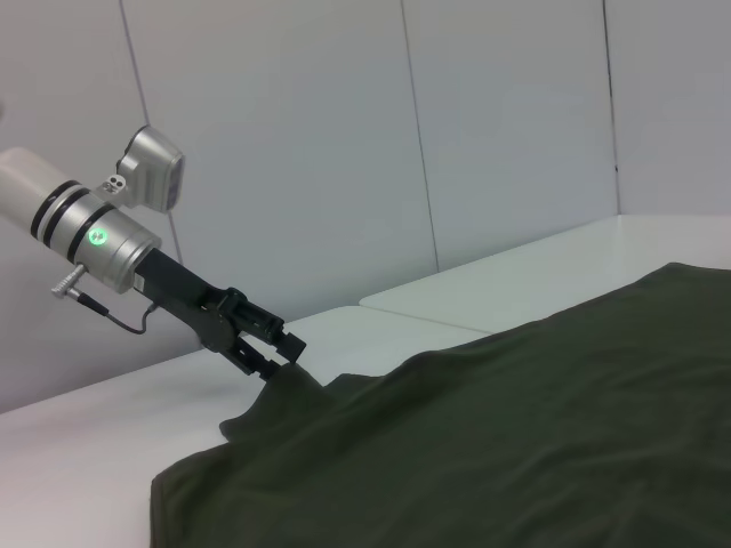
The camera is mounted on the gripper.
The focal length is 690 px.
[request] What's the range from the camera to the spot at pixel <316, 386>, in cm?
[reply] 61.1
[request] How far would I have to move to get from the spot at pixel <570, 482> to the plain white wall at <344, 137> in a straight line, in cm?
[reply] 66.5
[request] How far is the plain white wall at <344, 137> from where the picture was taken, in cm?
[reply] 97.7
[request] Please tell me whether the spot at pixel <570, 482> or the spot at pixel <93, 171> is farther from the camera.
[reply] spot at pixel <93, 171>
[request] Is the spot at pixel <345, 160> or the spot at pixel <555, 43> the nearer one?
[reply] spot at pixel <345, 160>
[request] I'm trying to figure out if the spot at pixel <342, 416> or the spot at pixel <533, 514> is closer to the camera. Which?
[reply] spot at pixel <533, 514>
